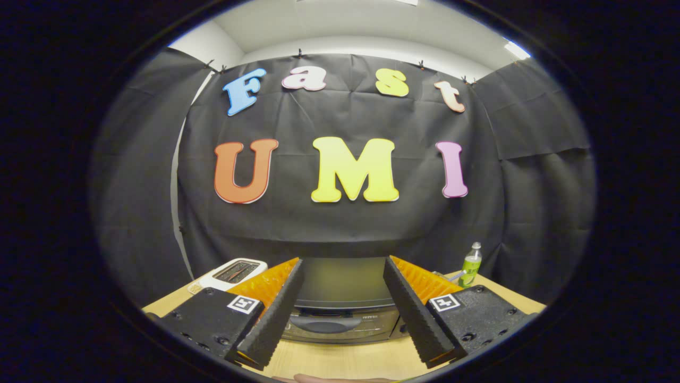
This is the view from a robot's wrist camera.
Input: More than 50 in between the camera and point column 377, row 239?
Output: No
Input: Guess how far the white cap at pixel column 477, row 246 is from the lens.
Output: 15.4 in
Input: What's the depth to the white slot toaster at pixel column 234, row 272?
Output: 12.7 in
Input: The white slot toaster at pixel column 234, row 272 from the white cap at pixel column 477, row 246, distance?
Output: 27.9 in
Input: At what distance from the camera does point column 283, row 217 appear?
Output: 23.7 in
